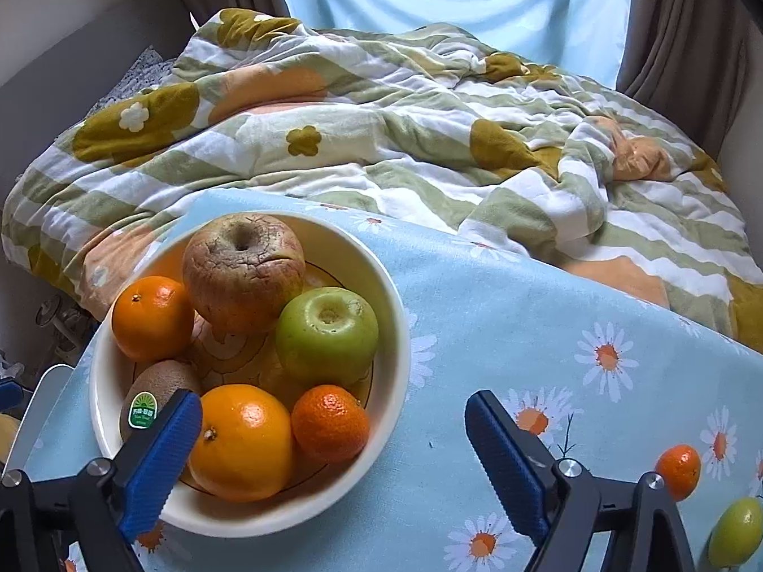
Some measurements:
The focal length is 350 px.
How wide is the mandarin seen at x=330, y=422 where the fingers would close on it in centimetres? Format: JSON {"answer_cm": 3.5}
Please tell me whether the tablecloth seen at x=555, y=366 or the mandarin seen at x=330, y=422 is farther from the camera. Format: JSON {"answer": "tablecloth"}
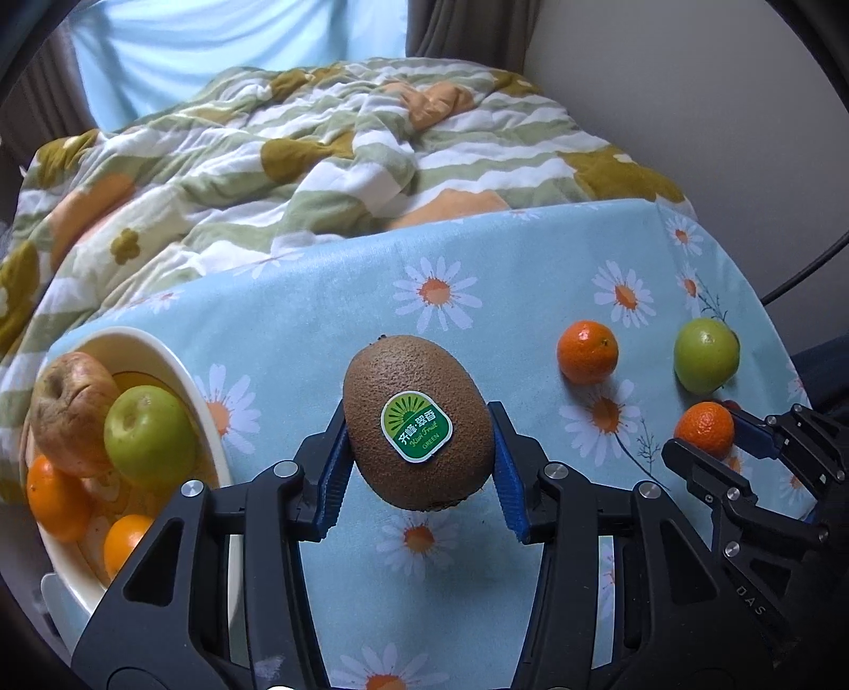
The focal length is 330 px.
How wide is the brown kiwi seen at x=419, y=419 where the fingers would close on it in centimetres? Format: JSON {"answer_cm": 4.5}
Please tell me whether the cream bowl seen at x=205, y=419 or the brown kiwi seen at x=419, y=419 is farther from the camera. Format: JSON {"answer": "cream bowl"}
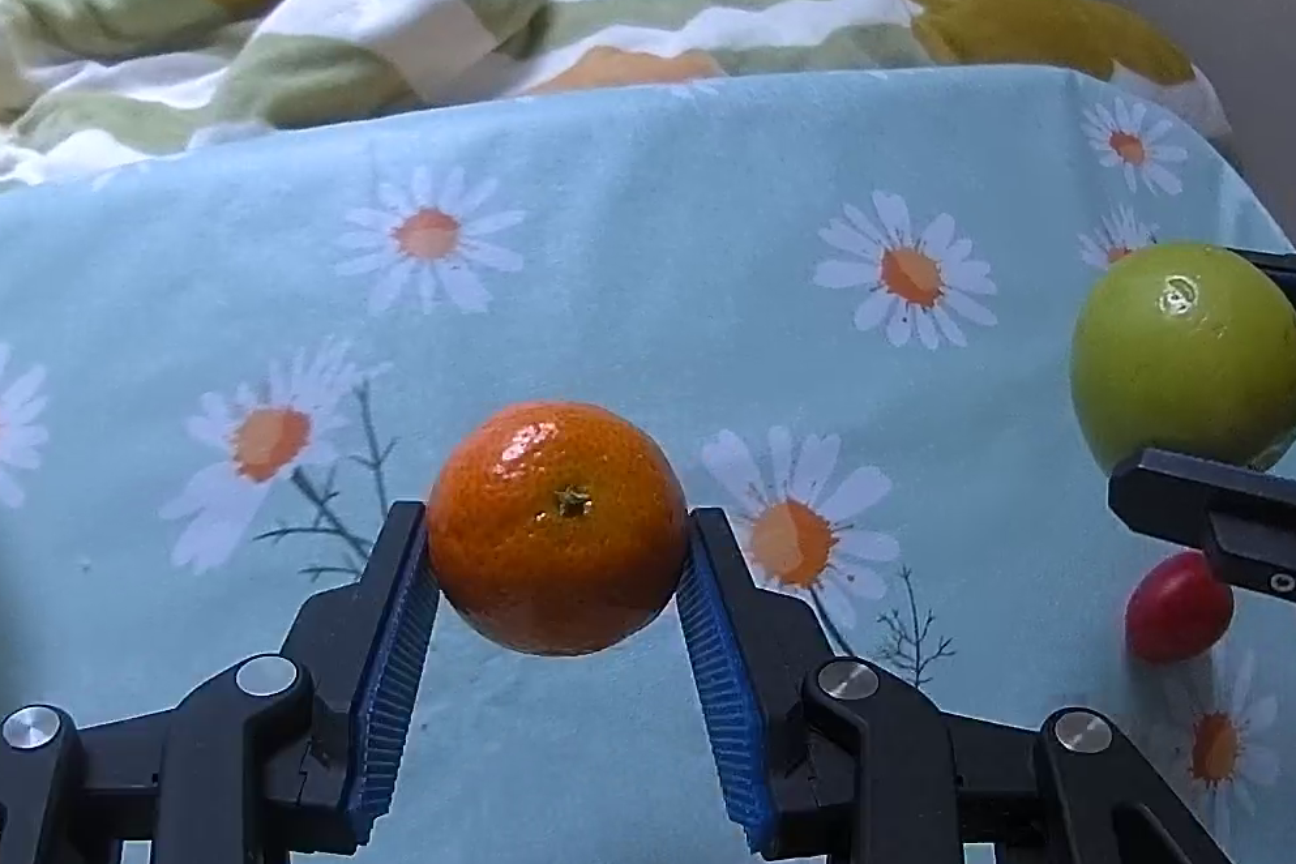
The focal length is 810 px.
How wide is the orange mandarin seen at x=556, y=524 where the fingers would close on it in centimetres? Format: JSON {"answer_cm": 3.4}
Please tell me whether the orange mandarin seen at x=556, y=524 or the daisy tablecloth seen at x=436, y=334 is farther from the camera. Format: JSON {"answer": "daisy tablecloth"}
